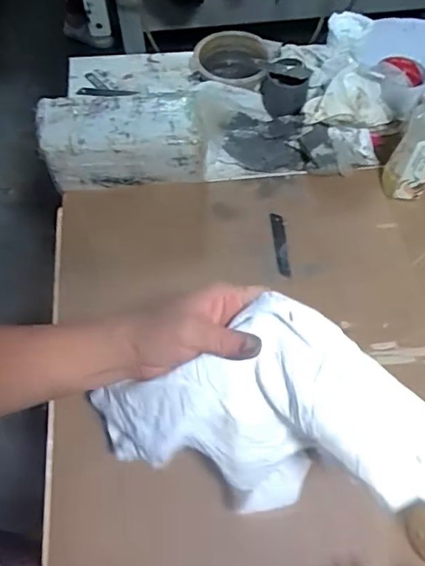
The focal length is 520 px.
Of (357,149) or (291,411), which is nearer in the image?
(291,411)

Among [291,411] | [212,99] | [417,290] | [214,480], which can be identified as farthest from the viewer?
[212,99]

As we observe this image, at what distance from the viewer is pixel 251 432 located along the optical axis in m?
0.421

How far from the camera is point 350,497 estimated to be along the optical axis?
1.761 ft

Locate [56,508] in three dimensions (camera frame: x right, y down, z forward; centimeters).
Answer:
(-16.0, 23.2, 55.4)

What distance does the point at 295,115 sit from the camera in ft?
2.576

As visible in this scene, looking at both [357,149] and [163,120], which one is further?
[357,149]

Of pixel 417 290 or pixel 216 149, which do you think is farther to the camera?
pixel 216 149

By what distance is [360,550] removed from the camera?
51.2 cm

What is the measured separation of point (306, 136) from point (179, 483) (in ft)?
1.679

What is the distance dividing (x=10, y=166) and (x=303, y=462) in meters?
1.778

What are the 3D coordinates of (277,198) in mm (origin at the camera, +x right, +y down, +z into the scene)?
(92, -120, 728)

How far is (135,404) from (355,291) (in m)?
0.332

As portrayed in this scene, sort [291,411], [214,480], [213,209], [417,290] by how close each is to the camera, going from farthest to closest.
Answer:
[213,209] → [417,290] → [214,480] → [291,411]

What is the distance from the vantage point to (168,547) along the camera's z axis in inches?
21.12

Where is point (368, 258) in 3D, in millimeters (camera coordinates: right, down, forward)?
(204, -32, 674)

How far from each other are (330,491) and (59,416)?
0.296 m

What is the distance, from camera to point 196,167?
2.367 feet

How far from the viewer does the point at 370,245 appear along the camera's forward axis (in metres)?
0.683

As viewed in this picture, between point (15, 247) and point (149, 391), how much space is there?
5.407ft

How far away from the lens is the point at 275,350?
1.229 feet

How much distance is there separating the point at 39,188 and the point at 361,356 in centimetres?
176.7

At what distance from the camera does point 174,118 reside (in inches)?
27.01
